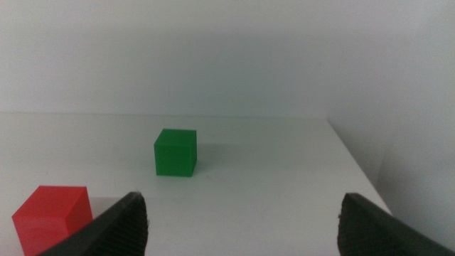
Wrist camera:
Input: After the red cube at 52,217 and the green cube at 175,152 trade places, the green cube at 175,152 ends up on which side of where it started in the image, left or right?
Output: left
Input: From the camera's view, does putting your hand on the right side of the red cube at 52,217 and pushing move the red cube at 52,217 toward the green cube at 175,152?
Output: no
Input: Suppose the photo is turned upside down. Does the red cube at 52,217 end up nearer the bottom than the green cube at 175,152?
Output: no
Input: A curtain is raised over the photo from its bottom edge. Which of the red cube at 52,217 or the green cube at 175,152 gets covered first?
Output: the red cube
